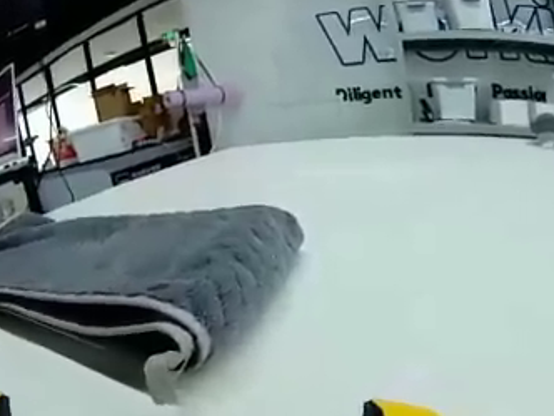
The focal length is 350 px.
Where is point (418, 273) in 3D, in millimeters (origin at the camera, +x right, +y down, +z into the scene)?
(111, 47, 254)

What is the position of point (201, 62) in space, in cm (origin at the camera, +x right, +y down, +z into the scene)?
(-53.2, -112.9, 251.6)

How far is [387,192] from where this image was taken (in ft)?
1.552

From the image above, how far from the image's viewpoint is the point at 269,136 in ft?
9.525

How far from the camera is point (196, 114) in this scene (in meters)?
2.636

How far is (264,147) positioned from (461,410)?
43.95 inches

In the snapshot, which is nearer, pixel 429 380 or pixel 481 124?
pixel 429 380

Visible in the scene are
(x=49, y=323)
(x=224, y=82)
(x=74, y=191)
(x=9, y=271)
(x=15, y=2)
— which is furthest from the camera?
(x=224, y=82)

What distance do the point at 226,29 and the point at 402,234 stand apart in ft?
9.266

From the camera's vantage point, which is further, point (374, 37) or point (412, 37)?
point (374, 37)

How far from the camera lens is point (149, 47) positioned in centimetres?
358.6

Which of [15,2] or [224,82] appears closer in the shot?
[15,2]

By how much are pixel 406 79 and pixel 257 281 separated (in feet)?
6.673

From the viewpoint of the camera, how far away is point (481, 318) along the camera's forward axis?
0.188 meters

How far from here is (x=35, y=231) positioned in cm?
31.8

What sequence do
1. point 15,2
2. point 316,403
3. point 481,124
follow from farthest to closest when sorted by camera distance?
1. point 481,124
2. point 15,2
3. point 316,403

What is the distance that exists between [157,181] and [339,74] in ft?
7.195

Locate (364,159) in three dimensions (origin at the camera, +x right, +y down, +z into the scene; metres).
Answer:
(0.194, -0.105, 0.749)

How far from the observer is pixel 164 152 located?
99.77 inches

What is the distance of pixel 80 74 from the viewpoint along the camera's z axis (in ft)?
13.422

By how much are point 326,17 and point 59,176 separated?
7.909 feet

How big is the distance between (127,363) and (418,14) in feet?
7.559

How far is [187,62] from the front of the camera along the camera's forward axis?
2445 millimetres
